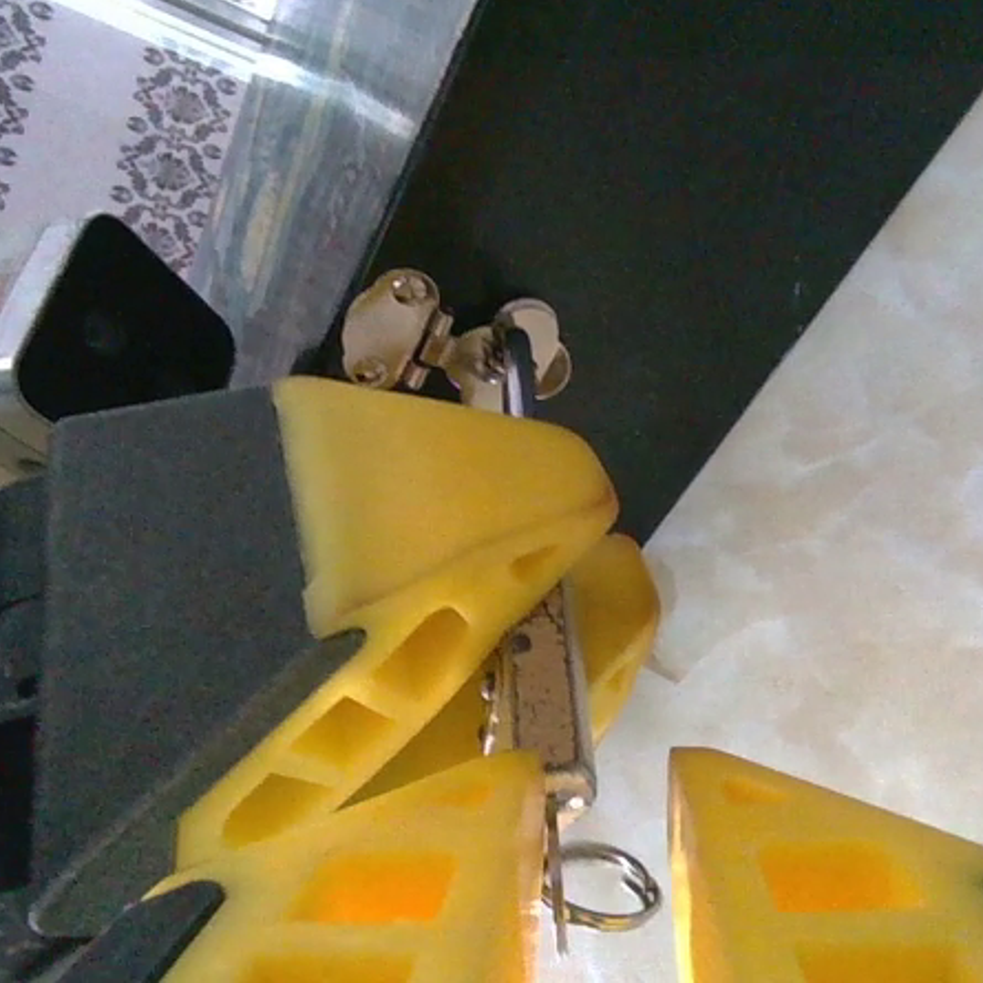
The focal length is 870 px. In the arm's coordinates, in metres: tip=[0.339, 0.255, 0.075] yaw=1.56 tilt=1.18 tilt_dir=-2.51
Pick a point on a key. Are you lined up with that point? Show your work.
Key: pixel (551, 701)
Where the gripper would land, going straight down: (964, 791)
Offset right in the image ≈ -0.006 m
Offset up in the image ≈ 0.010 m
Image right, in the arm's axes = (cos(yaw), sin(yaw)) = (cos(1.56), sin(1.56)) = (0.011, 1.000)
Image up, in the arm's axes = (-sin(yaw), cos(yaw)) = (-1.000, 0.011)
Move = offset right × image right + offset up × image up = -0.006 × (0.011, 1.000) + 0.010 × (-1.000, 0.011) = (-0.010, -0.006) m
New position = tip + move = (0.339, 0.255) + (-0.010, -0.006) = (0.329, 0.249) m
Distance to move = √((-0.010)² + (-0.006)²) = 0.012 m
Lined up (within 0.02 m)? 0.012 < 0.02, so yes
